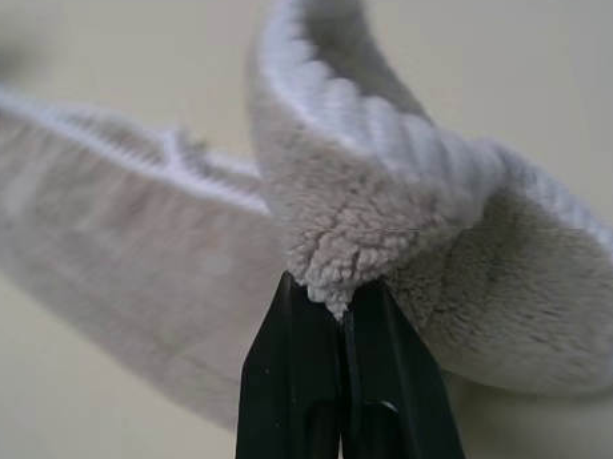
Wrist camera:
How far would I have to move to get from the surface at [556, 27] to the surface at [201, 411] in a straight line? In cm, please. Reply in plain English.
The Euclidean distance from the surface at [556, 27] to the surface at [201, 411] measures 26.6 centimeters.

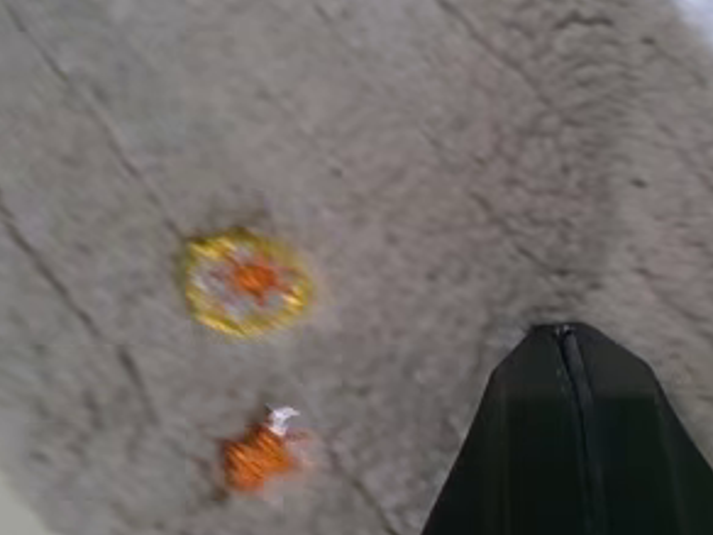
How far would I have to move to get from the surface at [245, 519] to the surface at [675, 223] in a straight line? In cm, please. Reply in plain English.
The Euclidean distance from the surface at [245, 519] to the surface at [675, 223] measures 6.7 centimeters.

